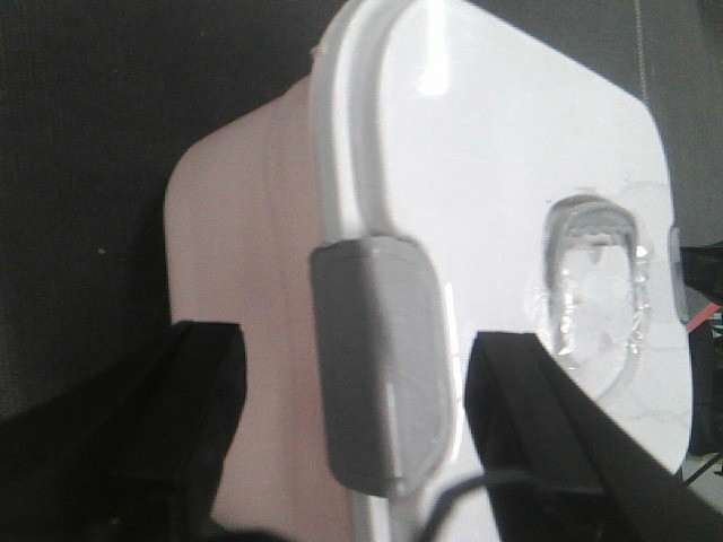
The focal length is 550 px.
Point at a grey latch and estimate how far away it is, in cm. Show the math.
Location: (377, 305)
Opposite edges: (371, 237), (396, 495)
Apparent size = √((396 - 371)² + (495 - 237)²) = 259 px
Real size ≈ 6.9 cm
Depth = focal length × real size / apparent size = 550 × 6.9 / 259 = 14.7 cm
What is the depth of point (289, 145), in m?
0.193
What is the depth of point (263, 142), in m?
0.214
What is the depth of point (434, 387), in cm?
16.5
